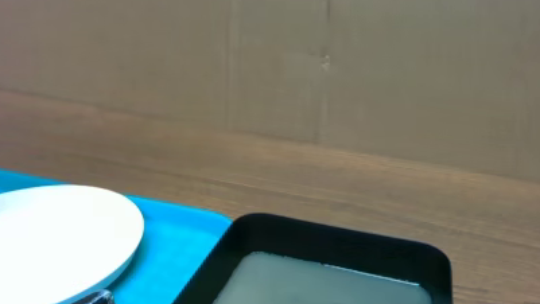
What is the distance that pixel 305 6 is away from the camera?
0.590 m

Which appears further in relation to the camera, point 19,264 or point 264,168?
point 264,168

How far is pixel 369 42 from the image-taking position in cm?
57.4

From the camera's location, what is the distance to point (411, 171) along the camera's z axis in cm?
57.4

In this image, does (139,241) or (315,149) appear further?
(315,149)

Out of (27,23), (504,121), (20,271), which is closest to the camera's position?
(20,271)

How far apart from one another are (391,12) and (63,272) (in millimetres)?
461

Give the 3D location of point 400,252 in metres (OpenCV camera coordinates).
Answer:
(0.113, 0.086, 0.364)

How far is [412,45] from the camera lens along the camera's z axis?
55.4 cm

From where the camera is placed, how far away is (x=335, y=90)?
0.614 metres

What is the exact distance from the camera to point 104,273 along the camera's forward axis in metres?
0.363

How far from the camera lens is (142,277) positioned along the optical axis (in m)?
0.382

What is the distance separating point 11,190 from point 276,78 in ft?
1.147

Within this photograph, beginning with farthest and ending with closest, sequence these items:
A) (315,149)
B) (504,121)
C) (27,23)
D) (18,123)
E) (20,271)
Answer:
(27,23), (18,123), (315,149), (504,121), (20,271)

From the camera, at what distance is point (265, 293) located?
1.187ft

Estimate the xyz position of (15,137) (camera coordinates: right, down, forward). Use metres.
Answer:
(-0.346, -0.019, 0.648)

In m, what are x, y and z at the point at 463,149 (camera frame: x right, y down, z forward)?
(0.268, -0.003, 0.575)

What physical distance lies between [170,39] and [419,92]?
37.7 centimetres

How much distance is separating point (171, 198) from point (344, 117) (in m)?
0.266

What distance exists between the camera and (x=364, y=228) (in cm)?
45.2

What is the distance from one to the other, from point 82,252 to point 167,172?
0.172 metres

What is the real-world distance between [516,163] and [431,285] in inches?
11.84
